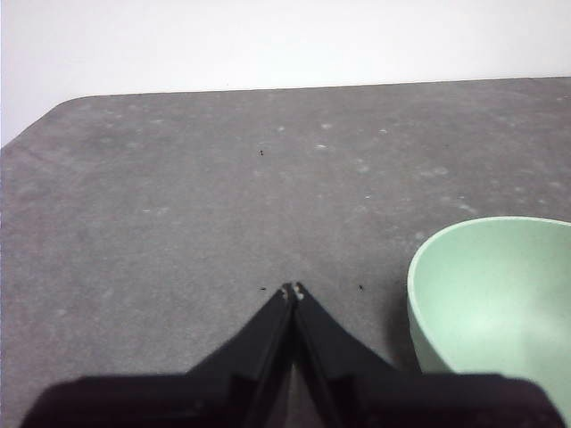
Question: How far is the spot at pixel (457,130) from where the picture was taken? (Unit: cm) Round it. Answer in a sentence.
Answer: The spot at pixel (457,130) sits 56 centimetres from the camera.

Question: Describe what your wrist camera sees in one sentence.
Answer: A pale green bowl sits at the right on a dark grey surface, with a white background behind it and my dark gripper at the bottom.

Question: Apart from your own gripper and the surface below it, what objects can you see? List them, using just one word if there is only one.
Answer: Bowl

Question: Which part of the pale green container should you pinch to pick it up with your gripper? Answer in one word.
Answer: Rim

